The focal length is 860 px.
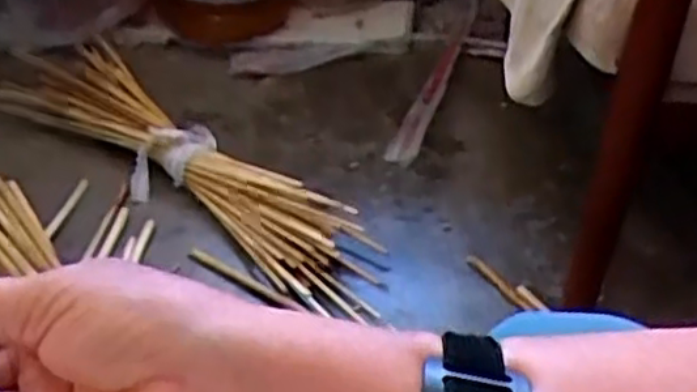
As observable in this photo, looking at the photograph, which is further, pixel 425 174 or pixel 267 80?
pixel 267 80

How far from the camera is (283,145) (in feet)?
3.960

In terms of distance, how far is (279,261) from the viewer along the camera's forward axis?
1.007 meters

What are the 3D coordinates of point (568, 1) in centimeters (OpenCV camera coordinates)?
(19.8, -17.5, 76.7)

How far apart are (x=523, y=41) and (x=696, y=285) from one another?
39.6 cm

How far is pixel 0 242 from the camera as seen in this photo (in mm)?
1008

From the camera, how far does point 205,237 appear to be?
42.20 inches

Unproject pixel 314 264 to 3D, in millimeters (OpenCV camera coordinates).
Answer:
(-40, 81, 1012)

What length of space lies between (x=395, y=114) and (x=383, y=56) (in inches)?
3.91

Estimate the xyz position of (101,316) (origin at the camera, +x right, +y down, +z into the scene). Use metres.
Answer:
(-0.080, 0.039, 0.277)

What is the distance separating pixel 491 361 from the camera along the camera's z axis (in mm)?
296

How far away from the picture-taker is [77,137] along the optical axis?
1167 millimetres

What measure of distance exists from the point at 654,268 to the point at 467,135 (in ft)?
1.120

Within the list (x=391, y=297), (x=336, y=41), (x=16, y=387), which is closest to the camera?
(x=16, y=387)

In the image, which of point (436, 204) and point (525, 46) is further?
point (436, 204)

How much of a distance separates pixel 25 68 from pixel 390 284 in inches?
24.34

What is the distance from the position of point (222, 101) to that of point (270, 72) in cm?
15.0

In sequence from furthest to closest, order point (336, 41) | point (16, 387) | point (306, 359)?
point (336, 41) > point (16, 387) > point (306, 359)

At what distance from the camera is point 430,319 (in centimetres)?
102.2

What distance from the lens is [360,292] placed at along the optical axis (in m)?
1.020

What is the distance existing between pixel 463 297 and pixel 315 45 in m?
0.553

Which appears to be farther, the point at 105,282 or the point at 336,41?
the point at 336,41

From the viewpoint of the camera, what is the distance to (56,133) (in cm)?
118.2
